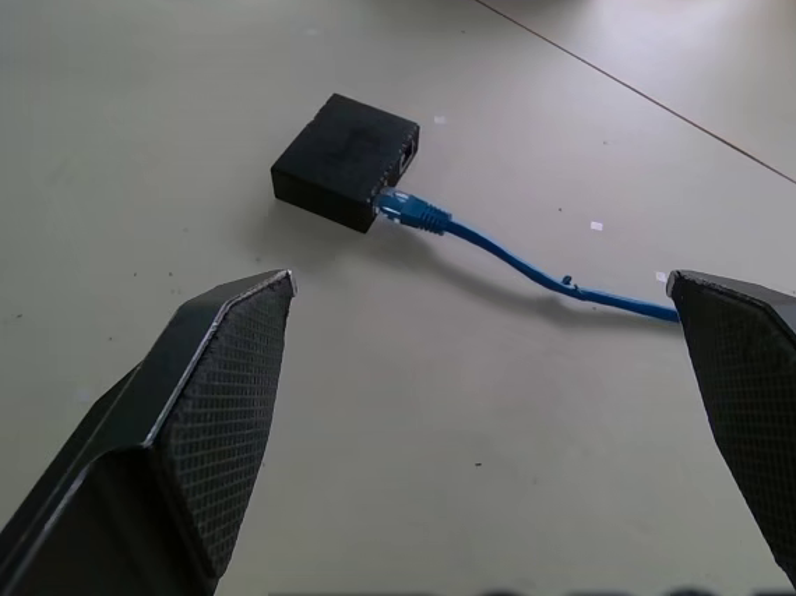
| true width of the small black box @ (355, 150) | 0.048m. |
